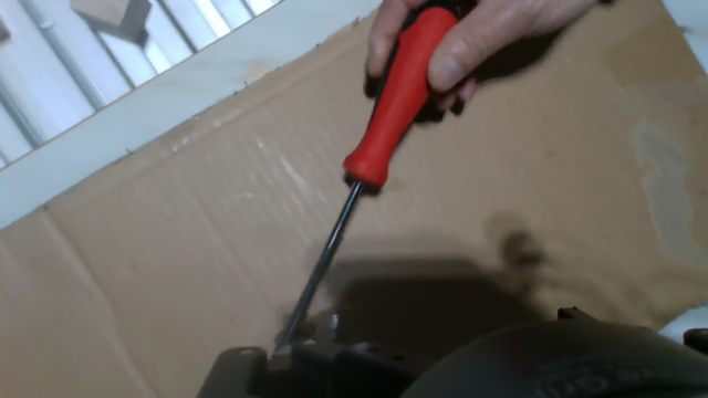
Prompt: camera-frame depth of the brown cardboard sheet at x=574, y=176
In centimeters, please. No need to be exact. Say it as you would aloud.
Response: thirty-four centimetres

